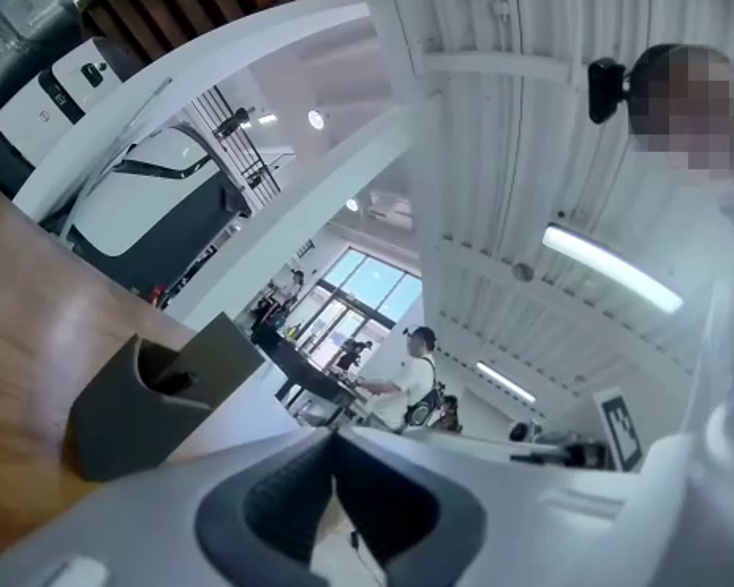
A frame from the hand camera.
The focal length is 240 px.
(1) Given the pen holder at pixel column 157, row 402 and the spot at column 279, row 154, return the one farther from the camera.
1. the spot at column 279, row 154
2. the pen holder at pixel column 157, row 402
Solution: 1
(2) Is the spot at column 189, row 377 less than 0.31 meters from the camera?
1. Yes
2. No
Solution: 1
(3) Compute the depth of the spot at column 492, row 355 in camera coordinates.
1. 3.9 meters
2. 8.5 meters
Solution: 1
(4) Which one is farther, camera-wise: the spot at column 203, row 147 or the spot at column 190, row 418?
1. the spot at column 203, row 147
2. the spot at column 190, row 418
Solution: 1
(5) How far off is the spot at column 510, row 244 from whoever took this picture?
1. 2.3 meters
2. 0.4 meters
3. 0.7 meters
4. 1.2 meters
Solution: 1
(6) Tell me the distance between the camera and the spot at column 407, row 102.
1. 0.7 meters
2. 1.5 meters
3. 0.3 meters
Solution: 2
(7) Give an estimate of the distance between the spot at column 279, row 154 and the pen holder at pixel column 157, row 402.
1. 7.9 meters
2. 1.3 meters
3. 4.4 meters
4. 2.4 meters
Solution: 1
